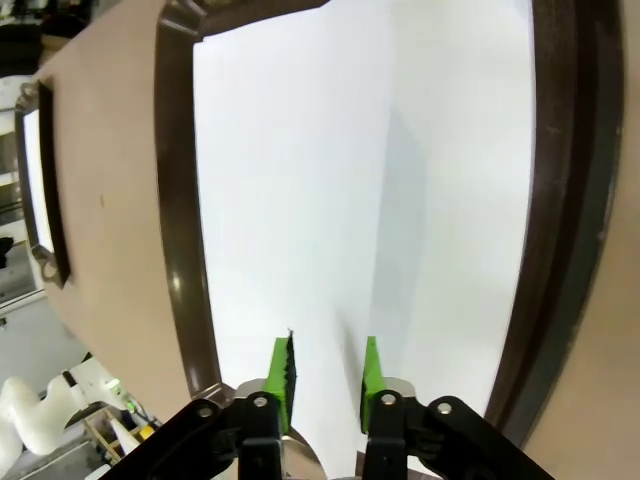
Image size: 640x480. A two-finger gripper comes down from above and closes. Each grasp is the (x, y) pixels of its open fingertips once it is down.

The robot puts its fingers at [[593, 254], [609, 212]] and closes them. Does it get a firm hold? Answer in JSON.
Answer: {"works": false, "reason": "finger_hits_object"}

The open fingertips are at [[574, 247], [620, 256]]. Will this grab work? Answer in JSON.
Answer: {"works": true}

